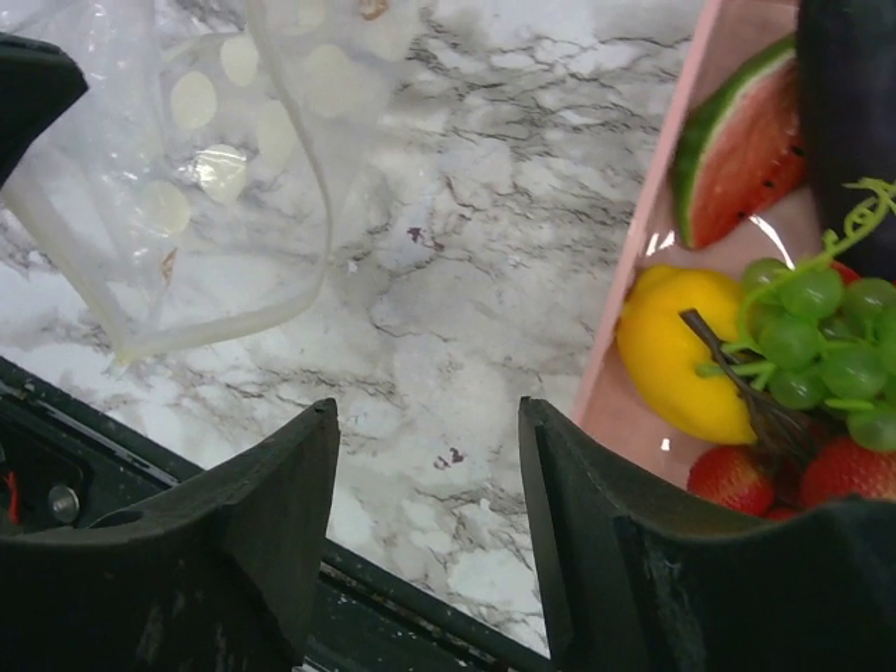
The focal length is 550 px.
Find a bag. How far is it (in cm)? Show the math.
Pixel: (185, 192)
Opposite edges: (210, 35), (210, 342)
Size in pixels = 342 - 35 = 307 px
Actual size ≈ 20.2 cm
Distance from the camera = focal length · actual size / size in pixels = 550 · 20.2 / 307 = 36.2 cm
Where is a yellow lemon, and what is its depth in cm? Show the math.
Pixel: (661, 350)
Opposite edges: (675, 267), (689, 435)
Size in pixels = √((689 - 675)² + (435 - 267)²) = 169 px
Actual size ≈ 7.6 cm
Distance from the camera = focal length · actual size / size in pixels = 550 · 7.6 / 169 = 24.7 cm
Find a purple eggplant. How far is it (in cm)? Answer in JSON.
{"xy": [844, 35], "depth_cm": 19.1}
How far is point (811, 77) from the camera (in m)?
0.206
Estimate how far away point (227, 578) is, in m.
0.076
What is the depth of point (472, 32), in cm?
30.7
